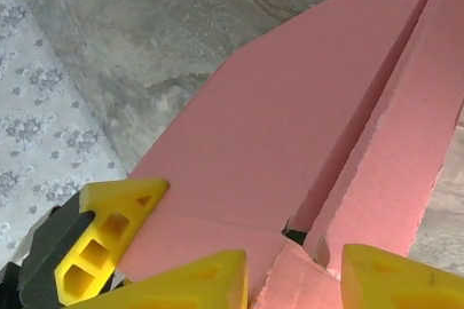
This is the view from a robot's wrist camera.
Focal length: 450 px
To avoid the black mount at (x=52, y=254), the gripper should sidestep right.
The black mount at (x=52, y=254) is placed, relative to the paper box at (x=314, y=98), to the left in this shot.
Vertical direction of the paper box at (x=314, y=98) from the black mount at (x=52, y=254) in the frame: up
